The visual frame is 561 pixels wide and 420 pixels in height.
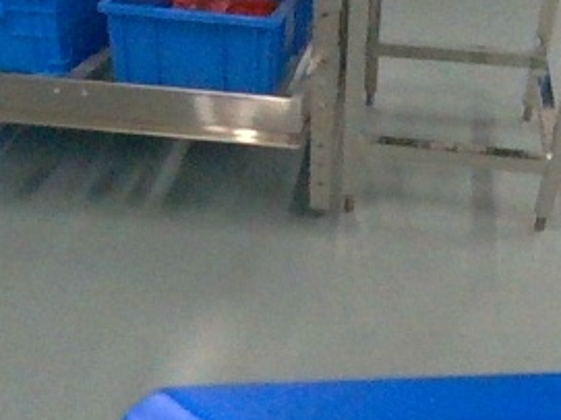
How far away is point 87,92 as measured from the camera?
1807 mm

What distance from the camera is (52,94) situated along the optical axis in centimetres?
182.4

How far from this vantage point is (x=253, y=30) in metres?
1.710

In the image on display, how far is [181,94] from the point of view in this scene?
1773mm

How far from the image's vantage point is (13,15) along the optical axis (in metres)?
1.828

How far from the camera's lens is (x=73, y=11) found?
1.881 m

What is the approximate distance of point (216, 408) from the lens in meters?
0.079

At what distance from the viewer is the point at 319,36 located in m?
1.796

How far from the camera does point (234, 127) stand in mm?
1789
